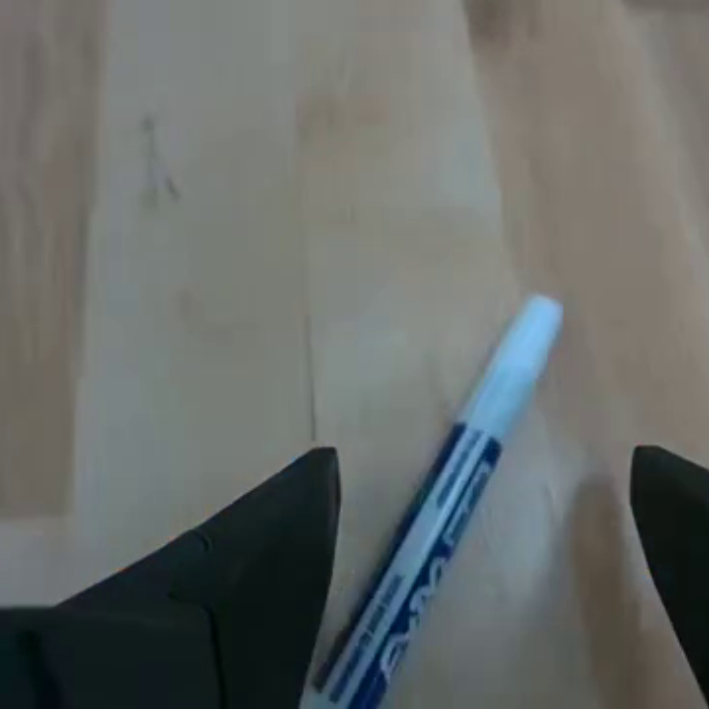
Question: In the left-right direction, how far is the blue-and-white marker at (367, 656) from the fingers? Tell me briefly.
Answer: 0.019 m left, roughly.

Question: How far back from the lens is the blue-and-white marker? Tell me briefly.
Answer: 0.098 m or so.

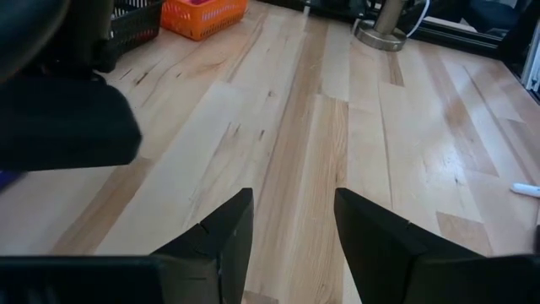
Question: In the left-right direction, how far is the orange bin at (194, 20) from the fingers? Tell me briefly.
Answer: 0.121 m left, roughly.

Question: How far back from the lens is the orange bin? Tell me briefly.
Answer: 0.386 m or so.

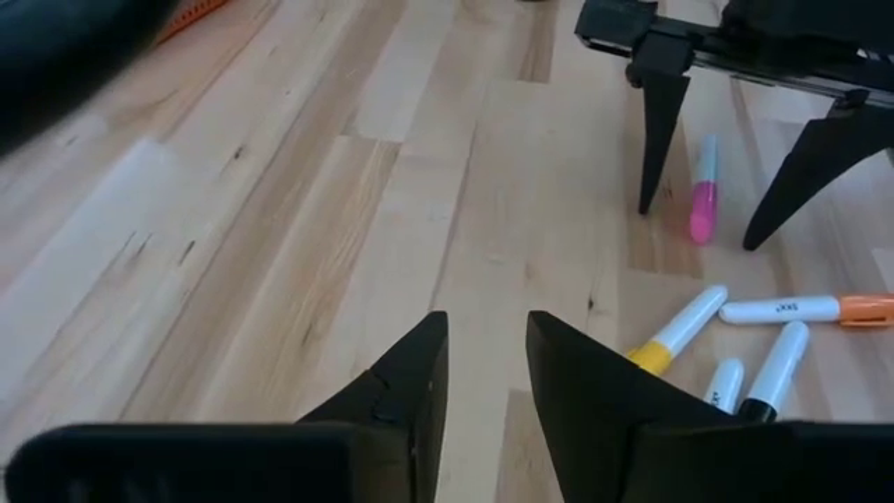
Question: In the left-right direction, how far is the pink marker from the fingers? Tell me briefly.
Answer: 0.125 m right, roughly.

Question: How far back from the lens is the pink marker? Tell me briefly.
Answer: 0.241 m or so.

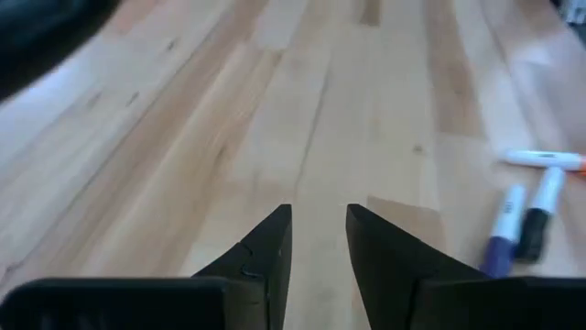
Question: In the left-right direction, how far is the black-capped marker at (540, 212) from the fingers? Tell me briefly.
Answer: 0.134 m right, roughly.

Question: How far back from the lens is the purple-capped marker at (505, 235)? Tell me briefly.
Answer: 0.161 m or so.

